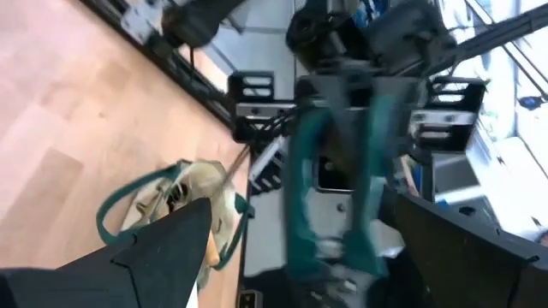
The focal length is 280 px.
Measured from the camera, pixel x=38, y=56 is 16 inches away.
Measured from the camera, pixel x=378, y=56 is 10 inches away.
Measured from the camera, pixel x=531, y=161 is 117 inches away.
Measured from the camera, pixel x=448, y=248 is 3 inches away.
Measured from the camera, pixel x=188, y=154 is 24 inches away.
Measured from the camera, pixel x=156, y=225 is 3 inches away.
